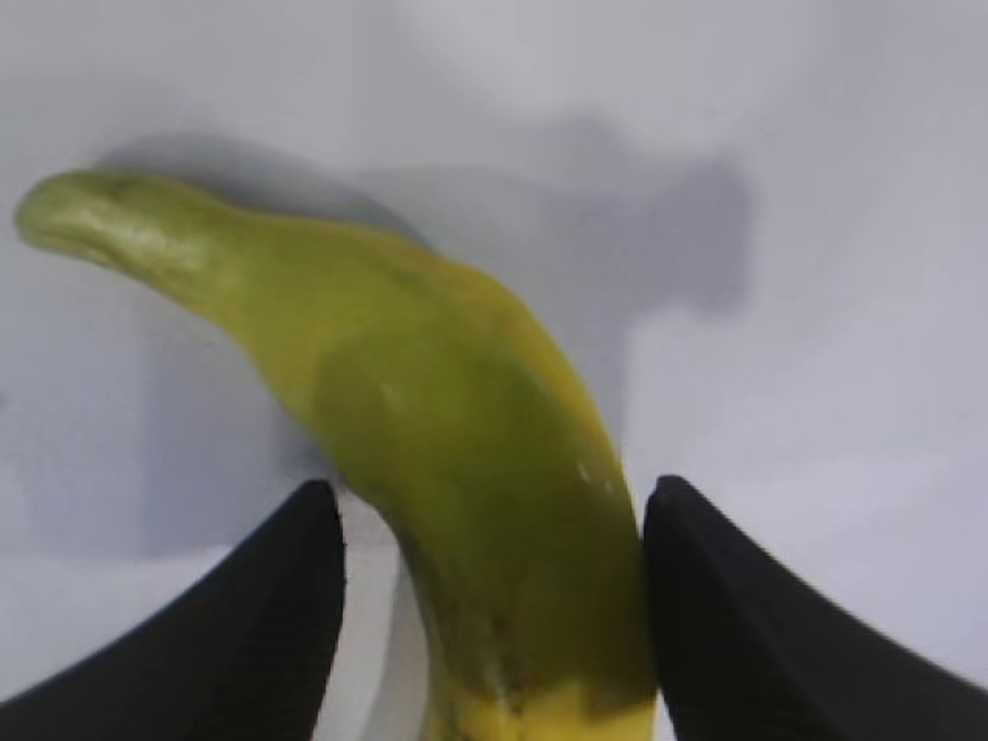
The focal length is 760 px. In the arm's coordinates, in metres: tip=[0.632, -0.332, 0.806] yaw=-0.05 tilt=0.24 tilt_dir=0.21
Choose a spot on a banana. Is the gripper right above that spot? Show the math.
Banana: at (465, 465)
Going straight down, the gripper lands at: (489, 500)
Gap right in the picture ≈ -0.008 m
Gap up in the picture ≈ 0.020 m
Picture right, in the arm's axes = (cos(yaw), sin(yaw)) = (cos(-0.05), sin(-0.05)) = (0.999, -0.050)
Picture up, in the arm's axes = (-sin(yaw), cos(yaw)) = (0.050, 0.999)
Move = gap right * picture right + gap up * picture up = -0.008 * (0.999, -0.050) + 0.020 * (0.050, 0.999) = (-0.007, 0.020) m
Target = tip + move = (0.632, -0.332) + (-0.007, 0.020) = (0.625, -0.312) m
Length of the move = sqrt((-0.007)^2 + 0.020^2) = 0.021 m
Lined up (within 0.02 m)? 0.021 >= 0.02, so no
